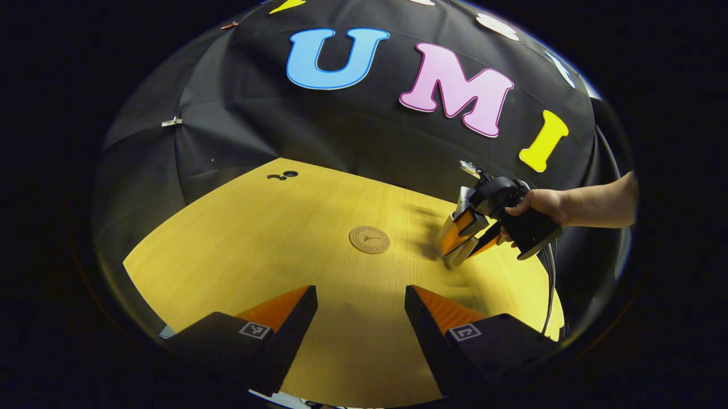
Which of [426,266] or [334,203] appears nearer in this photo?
[426,266]

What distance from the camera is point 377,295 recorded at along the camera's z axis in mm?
258

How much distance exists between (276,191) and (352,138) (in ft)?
1.033

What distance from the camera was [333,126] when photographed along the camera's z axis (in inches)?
21.32

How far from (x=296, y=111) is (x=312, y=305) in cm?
63.0

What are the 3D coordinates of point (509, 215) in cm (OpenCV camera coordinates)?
(23.4, 1.0, 22.2)

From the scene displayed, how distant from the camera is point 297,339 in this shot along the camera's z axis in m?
0.085

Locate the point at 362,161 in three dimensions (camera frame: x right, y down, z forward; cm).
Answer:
(-0.4, -19.6, 62.5)

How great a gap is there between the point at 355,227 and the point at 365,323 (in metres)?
0.236

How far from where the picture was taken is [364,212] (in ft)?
1.524

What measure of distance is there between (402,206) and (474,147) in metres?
0.348

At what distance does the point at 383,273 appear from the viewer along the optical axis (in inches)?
11.88

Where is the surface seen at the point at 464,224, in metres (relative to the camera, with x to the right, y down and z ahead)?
(0.175, 0.030, 0.281)

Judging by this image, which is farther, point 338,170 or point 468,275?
point 338,170

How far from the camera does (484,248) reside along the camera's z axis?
0.966 feet

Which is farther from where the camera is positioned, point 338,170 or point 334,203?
point 338,170

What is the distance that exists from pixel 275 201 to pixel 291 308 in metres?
0.368

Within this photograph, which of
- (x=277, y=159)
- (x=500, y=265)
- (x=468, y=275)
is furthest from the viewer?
(x=277, y=159)

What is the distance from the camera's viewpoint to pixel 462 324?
77mm

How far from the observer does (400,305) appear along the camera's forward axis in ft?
0.806

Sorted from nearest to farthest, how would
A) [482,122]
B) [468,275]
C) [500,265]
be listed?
[468,275] < [500,265] < [482,122]

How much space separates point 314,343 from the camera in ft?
0.535

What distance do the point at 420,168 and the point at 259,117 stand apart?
626mm
